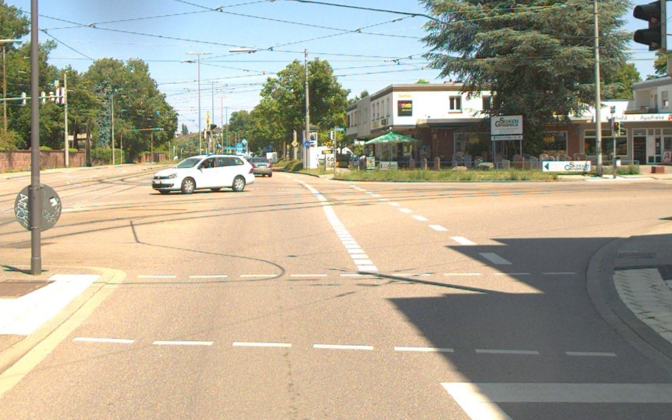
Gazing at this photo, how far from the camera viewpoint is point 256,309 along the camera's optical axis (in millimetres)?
9228

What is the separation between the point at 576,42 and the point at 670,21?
174 feet

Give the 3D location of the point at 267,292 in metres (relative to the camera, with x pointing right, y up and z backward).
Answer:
(-0.79, -0.89, -10.42)

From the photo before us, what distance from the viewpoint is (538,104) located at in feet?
212

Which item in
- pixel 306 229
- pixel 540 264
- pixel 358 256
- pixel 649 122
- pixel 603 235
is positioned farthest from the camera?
pixel 649 122

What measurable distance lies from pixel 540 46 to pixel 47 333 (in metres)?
54.6

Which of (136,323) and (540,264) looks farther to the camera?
(540,264)

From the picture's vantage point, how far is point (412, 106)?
77002 millimetres

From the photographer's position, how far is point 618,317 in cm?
907

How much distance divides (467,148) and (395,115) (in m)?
9.15

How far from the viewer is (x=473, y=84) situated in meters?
64.0

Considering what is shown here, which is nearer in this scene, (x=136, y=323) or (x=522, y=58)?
(x=136, y=323)

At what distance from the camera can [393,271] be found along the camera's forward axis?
12200mm

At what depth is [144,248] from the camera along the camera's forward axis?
15.0 metres

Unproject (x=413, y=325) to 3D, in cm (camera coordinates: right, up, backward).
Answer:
(72, -101, -853)

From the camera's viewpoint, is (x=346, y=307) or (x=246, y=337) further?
(x=346, y=307)

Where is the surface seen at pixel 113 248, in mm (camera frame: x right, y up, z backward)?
(-3712, -619, -15047)

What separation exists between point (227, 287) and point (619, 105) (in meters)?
75.3

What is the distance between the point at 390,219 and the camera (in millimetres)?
21605

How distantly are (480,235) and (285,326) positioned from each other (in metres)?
9.63

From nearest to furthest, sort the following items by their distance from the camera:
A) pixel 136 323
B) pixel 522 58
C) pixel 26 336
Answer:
pixel 26 336 → pixel 136 323 → pixel 522 58

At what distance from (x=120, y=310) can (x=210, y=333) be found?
1615 millimetres

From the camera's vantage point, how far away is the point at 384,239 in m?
16.7
